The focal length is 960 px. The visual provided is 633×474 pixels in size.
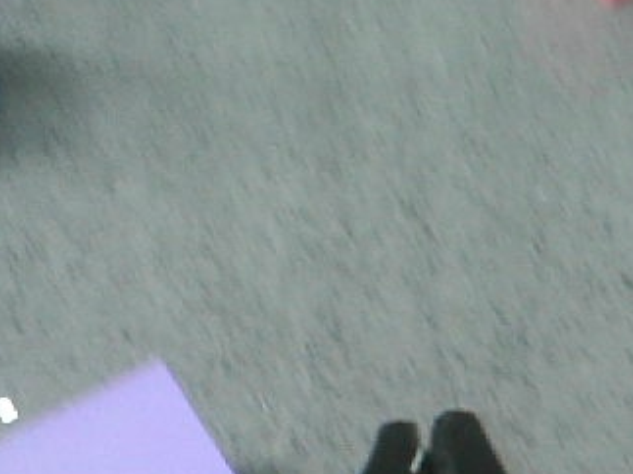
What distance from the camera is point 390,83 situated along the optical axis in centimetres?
42.8

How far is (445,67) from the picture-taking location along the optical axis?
43.5cm

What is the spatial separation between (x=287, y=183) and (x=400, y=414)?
11.8 centimetres

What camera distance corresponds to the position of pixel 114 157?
40.1cm

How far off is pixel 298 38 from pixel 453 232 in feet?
0.473

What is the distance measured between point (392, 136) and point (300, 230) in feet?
0.216

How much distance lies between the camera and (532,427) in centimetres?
29.8

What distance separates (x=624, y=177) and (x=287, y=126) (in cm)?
14.1

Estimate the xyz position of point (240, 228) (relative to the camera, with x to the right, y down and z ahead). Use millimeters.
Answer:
(-28, -3, 368)

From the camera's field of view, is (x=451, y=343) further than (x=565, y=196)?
No

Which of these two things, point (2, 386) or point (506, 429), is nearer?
point (506, 429)

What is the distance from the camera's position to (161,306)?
1.126 ft

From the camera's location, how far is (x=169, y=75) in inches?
17.29

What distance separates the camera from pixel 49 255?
363 millimetres

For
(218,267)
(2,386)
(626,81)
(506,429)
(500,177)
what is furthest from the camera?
(626,81)

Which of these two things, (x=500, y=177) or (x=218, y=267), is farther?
(x=500, y=177)

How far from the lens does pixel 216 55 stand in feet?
1.468

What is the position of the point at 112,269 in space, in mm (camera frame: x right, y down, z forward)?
(-72, 11, 357)

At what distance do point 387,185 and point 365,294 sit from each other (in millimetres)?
58

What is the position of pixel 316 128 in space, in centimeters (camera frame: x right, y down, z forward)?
(0.0, -4.6, 40.8)

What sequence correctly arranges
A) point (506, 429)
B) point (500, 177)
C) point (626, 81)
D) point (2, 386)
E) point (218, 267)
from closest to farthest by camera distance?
point (506, 429) → point (2, 386) → point (218, 267) → point (500, 177) → point (626, 81)

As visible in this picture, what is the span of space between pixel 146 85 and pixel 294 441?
0.648ft

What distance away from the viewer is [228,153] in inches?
15.72
